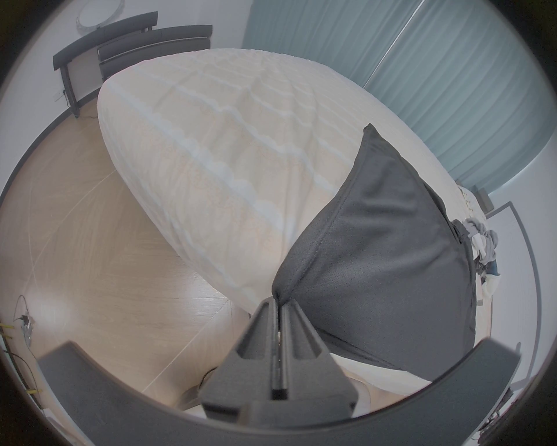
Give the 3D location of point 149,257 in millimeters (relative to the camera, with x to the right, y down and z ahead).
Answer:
(-443, 117, 420)

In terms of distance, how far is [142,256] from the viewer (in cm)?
41.1

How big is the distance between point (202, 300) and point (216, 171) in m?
0.46

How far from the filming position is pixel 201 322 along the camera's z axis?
15.58 inches

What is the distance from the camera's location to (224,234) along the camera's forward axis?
0.395ft

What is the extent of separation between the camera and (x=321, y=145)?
0.20 metres

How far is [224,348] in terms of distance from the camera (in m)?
0.38

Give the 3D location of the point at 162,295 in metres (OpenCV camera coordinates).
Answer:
(-0.375, 0.231, 0.388)

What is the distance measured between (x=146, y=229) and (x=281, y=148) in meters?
0.58

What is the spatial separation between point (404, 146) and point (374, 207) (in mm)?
475

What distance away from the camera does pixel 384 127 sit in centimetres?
39.7

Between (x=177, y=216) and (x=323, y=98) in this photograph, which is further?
(x=323, y=98)

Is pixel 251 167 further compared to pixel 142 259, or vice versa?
pixel 142 259

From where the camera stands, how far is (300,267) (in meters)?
0.11

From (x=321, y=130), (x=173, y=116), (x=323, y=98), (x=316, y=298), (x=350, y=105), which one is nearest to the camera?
(x=316, y=298)

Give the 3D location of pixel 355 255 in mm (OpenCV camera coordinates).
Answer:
(78, 32, 140)

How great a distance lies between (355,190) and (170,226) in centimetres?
21.9

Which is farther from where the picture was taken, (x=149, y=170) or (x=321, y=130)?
(x=321, y=130)

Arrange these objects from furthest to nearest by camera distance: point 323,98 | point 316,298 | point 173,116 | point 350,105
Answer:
point 350,105
point 323,98
point 173,116
point 316,298

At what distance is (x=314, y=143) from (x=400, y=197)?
6.63 inches

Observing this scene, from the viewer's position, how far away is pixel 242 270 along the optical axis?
0.12 m

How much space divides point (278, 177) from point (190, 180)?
0.08m

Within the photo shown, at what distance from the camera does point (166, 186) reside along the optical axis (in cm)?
12.3
